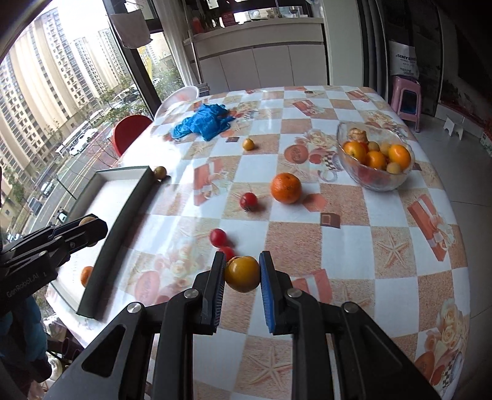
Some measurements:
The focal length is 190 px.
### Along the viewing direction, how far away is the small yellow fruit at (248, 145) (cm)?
Around 31.5 cm.

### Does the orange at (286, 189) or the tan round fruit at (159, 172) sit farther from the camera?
The tan round fruit is the more distant one.

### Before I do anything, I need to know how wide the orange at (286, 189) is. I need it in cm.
3.8 cm

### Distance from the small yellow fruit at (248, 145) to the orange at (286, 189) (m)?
It's about 0.140 m.

